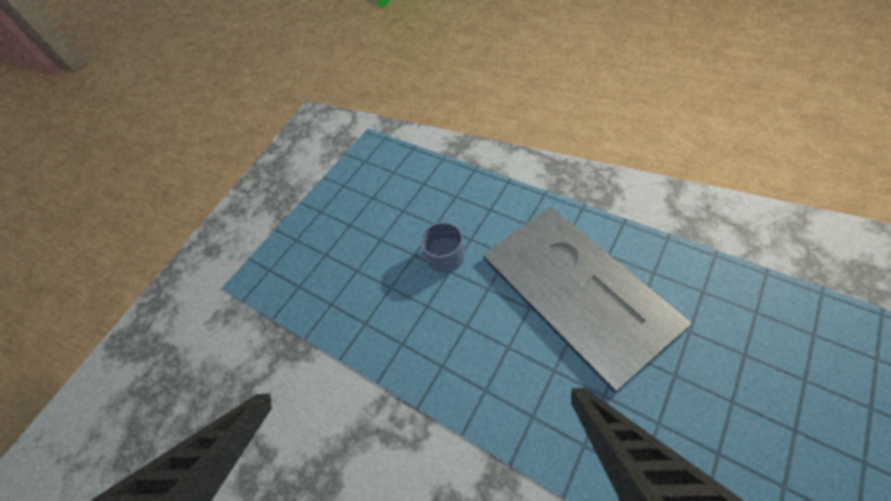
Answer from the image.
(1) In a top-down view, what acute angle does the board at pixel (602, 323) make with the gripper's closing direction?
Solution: ~54°
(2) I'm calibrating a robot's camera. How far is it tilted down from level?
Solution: ~57°
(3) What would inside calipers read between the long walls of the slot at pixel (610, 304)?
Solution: ~2.5cm
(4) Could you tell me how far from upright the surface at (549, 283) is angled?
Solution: ~90°
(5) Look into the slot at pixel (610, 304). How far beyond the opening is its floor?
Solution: ~0.3cm
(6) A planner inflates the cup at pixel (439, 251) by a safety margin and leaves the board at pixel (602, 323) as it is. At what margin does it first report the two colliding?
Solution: ~2.1cm
